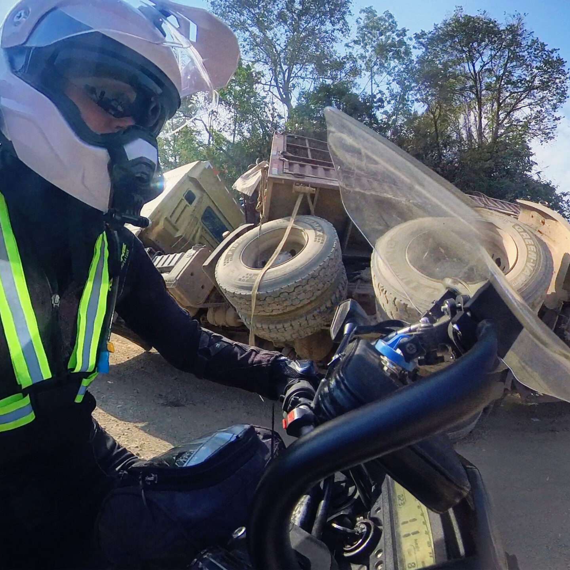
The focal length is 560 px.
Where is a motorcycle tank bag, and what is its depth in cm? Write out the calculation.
Pixel: (184, 497)
Endpoints: (103, 552), (279, 436)
Size in the image = sqrt((279 - 103)^2 + (552 - 436)^2) = 211 px
True size ≈ 29.4 cm
Distance = focal length * true size / size in the image = 560 * 29.4 / 211 = 78.0 cm
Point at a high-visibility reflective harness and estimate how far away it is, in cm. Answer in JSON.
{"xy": [17, 323], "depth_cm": 84.1}
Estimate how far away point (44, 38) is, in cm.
89.7
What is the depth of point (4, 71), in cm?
89.3
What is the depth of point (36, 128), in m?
0.865
